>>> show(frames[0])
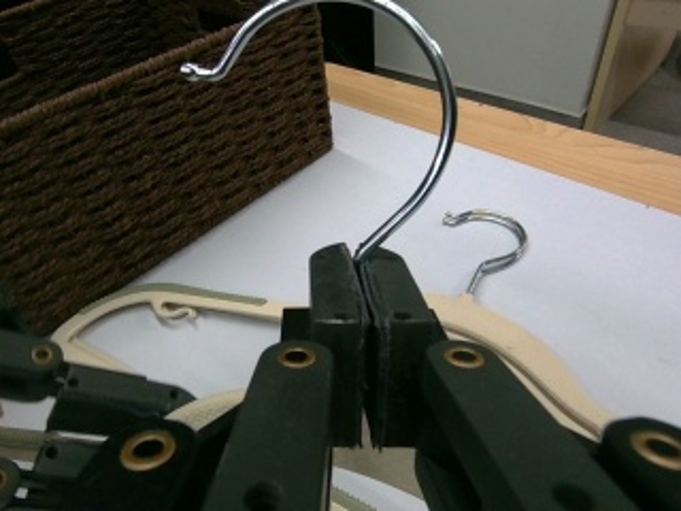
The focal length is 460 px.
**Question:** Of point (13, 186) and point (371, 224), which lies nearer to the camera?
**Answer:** point (13, 186)

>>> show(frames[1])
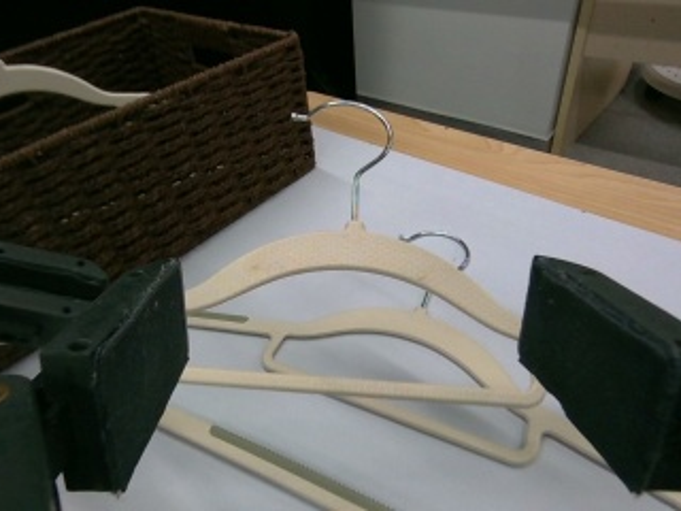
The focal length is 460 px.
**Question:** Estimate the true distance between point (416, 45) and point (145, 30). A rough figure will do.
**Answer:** 1124 mm

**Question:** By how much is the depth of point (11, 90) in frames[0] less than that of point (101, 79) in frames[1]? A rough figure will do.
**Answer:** 80 mm

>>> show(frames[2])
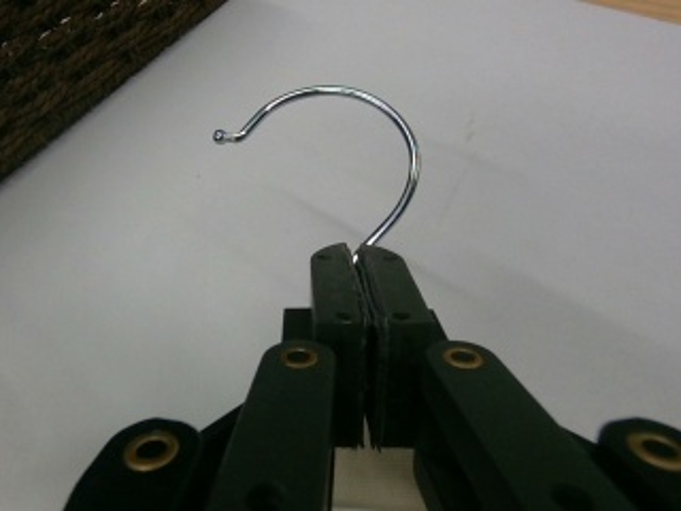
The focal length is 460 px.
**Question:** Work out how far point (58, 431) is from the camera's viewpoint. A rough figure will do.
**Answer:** 146 mm

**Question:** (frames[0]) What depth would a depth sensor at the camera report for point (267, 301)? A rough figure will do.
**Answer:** 267 mm

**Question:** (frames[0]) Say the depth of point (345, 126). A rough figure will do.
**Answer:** 411 mm

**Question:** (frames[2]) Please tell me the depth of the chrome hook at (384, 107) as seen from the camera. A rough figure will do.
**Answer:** 201 mm

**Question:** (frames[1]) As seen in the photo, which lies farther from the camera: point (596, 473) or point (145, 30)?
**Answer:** point (145, 30)

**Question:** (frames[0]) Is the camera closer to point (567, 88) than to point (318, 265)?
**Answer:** no

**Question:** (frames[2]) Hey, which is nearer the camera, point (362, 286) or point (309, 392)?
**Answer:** point (309, 392)

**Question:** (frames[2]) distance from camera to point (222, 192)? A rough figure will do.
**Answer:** 189 mm

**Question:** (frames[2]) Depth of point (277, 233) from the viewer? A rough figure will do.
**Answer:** 175 mm

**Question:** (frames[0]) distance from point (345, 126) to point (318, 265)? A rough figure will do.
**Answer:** 335 mm

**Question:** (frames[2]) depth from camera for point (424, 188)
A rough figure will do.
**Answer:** 177 mm

